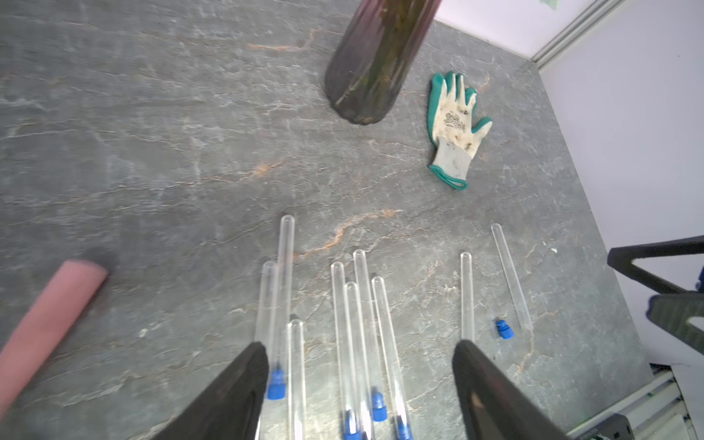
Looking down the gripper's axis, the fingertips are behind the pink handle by 8 cm.
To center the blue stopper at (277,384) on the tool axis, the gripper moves 7 cm to the left and 13 cm down.
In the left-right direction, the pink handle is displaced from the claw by 21 cm to the left.
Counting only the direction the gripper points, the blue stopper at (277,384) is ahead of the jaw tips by 7 cm.
